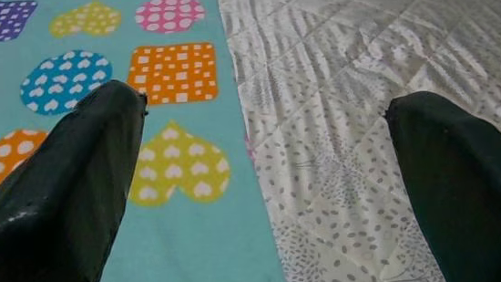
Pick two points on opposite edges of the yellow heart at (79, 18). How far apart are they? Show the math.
Real span ~ 12.4 cm
Endpoints: (51, 20), (121, 17)
Apparent span = sqrt((121 - 51)**2 + (20 - 17)**2) = 70 px
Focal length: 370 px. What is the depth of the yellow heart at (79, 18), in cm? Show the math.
Depth = focal length * real span / apparent span = 370 * 12.4 / 70 = 65.5 cm
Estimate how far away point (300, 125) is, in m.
0.510
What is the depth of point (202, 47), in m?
0.627
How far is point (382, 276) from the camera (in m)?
0.367
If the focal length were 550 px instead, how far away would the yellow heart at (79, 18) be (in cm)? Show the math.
Depth = focal length * real span / apparent span = 550 * 12.4 / 70 = 97.4 cm
